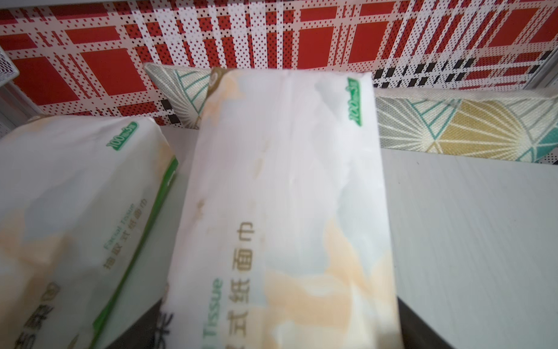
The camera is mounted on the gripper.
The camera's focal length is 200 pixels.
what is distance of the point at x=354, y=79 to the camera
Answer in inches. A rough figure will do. I'd estimate 4 in.
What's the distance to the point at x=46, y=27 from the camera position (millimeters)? Around 286 mm.
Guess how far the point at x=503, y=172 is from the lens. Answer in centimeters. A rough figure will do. Approximately 18 cm.
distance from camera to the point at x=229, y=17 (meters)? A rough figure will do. Estimated at 0.33 m.
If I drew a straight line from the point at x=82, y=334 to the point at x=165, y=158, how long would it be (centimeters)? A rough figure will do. I'd say 10 cm.
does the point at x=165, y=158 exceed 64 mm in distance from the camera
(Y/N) Y.
